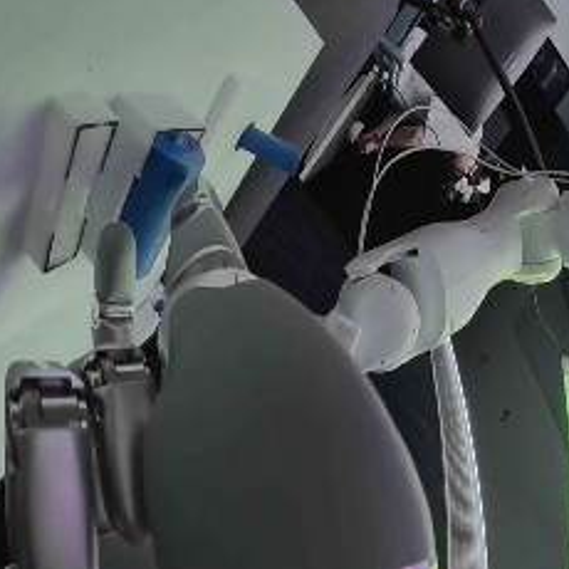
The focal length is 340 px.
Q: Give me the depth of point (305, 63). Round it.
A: 0.28 m or so.
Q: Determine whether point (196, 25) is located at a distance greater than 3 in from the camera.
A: yep
